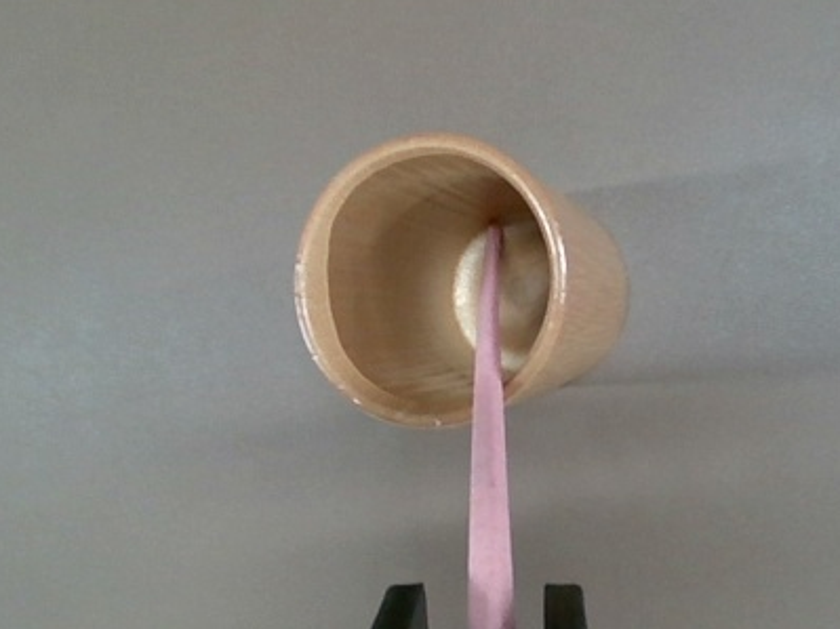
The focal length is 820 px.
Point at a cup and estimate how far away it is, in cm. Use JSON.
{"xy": [396, 226], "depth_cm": 29.0}
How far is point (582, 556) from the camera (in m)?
0.352
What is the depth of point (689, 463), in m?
0.341
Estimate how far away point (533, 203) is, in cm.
23.5
